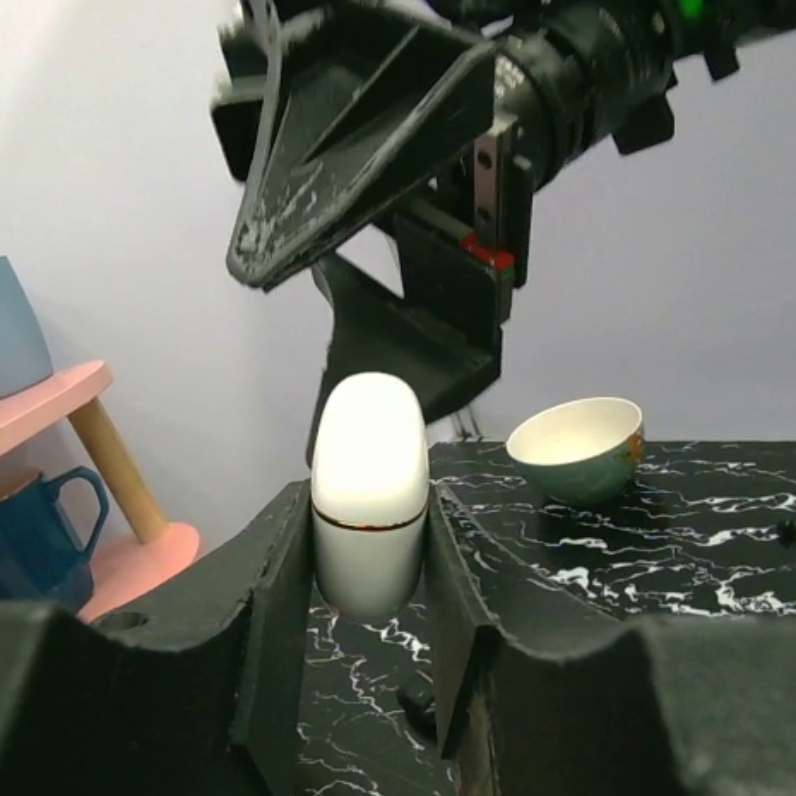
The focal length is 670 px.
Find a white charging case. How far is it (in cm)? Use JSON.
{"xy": [370, 471], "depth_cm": 11.9}
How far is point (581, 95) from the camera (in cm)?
23.1
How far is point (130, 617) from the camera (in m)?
0.07
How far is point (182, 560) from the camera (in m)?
0.54
